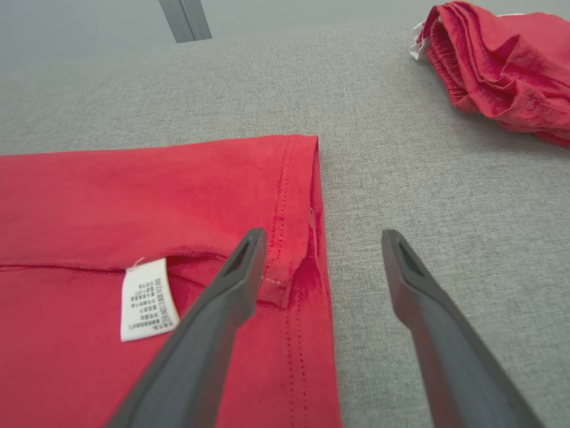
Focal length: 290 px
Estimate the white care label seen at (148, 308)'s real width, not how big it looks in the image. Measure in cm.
2.2 centimeters, roughly.
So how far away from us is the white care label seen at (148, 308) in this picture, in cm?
Its depth is about 12.3 centimeters.
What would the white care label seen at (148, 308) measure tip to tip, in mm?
Looks like 31 millimeters.
